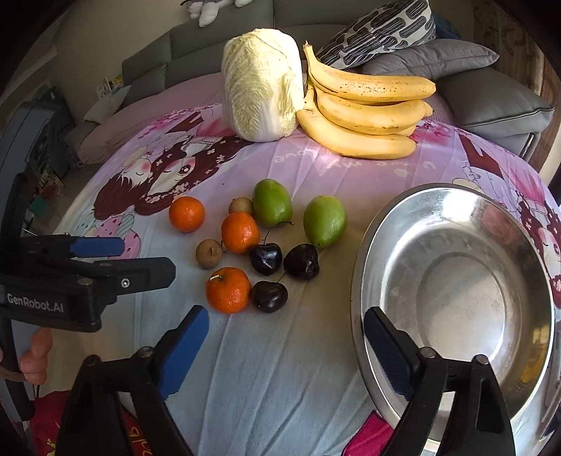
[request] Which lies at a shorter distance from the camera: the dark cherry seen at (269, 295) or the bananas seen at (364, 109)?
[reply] The dark cherry
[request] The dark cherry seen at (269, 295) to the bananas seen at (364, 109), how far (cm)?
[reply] 23.5 centimeters
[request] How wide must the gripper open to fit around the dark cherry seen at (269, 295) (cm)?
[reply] 2.8 centimeters
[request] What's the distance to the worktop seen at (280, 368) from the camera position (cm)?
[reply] 13.5 centimeters
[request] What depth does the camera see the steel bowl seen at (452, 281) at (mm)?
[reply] 147 millimeters
